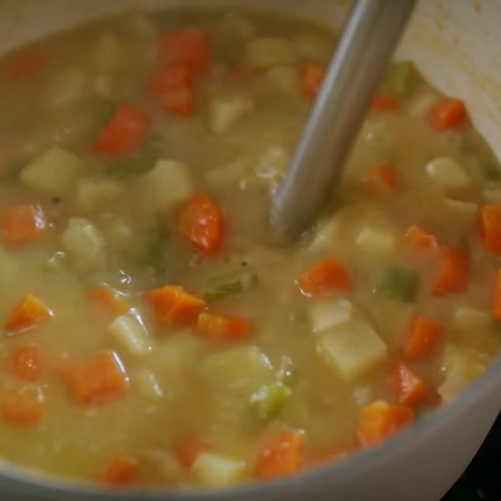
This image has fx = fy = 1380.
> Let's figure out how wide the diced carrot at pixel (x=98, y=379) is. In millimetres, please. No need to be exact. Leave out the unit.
15
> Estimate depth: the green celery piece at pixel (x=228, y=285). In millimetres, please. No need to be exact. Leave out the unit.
390
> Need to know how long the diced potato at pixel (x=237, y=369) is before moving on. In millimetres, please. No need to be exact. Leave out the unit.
19
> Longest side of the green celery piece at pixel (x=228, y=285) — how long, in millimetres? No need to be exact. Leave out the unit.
16
